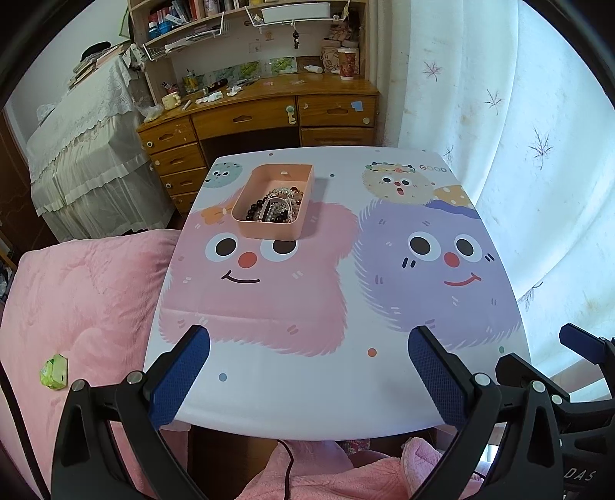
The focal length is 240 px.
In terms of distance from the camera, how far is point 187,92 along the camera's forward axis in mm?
1057

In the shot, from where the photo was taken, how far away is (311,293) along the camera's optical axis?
358 millimetres

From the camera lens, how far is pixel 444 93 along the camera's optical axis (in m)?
0.45

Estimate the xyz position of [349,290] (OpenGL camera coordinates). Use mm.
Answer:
(65, -45, -356)

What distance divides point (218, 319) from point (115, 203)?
1.39 m

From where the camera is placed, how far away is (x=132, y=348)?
1.503 ft

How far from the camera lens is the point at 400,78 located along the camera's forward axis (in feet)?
1.85

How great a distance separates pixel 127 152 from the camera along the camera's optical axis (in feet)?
2.98

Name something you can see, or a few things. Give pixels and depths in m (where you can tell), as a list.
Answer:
- cartoon-printed table (327, 369): 0.292 m
- pink rectangular box (269, 227): 0.395 m
- pink quilted bed (77, 308)
- small green packet (54, 371)
- wooden desk (269, 115): 0.872 m

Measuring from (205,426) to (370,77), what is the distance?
1.34 meters

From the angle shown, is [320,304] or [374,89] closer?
[320,304]

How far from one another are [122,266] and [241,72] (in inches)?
50.19

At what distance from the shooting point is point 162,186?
4.024ft

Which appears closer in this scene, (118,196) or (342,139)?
(342,139)

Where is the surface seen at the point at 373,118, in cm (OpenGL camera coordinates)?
(28.8, 61.4, -86.3)

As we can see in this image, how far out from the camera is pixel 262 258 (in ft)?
1.32

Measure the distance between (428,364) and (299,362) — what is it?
0.790 ft

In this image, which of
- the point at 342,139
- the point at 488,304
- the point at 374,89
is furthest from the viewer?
the point at 342,139
